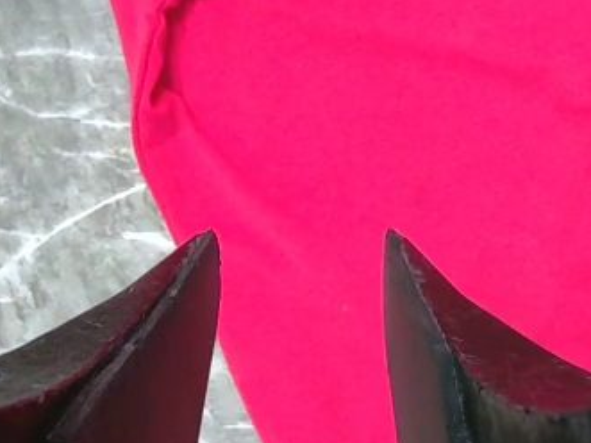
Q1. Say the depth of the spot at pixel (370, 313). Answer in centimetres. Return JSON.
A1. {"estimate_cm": 28.8}

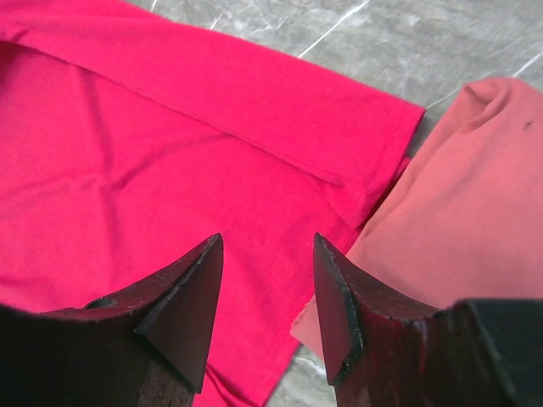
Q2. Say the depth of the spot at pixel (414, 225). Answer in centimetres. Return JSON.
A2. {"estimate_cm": 20.0}

